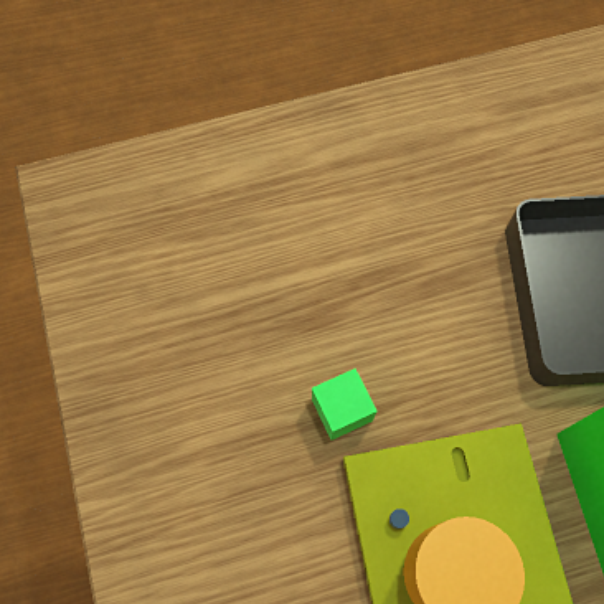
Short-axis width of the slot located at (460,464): 7 mm
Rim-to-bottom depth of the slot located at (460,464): 4 mm
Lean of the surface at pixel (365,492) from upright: 90 deg
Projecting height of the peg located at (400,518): 8 mm
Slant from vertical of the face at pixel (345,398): 90 deg
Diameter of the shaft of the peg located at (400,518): 10 mm
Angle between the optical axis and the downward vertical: 21 deg
